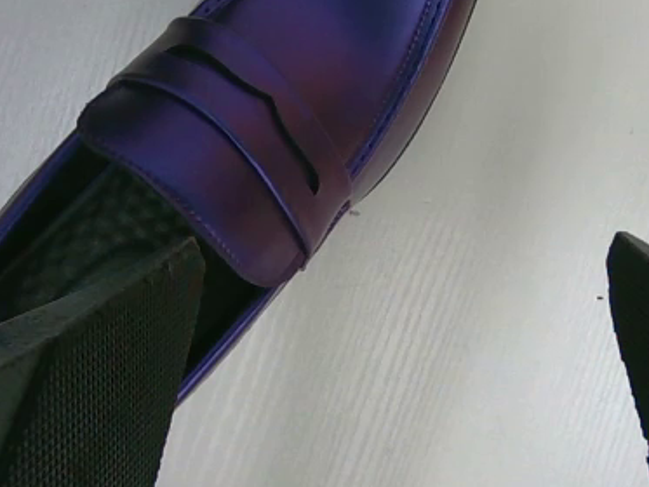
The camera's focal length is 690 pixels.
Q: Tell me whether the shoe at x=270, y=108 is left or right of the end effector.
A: left
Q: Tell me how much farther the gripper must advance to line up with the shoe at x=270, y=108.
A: 0.066 metres
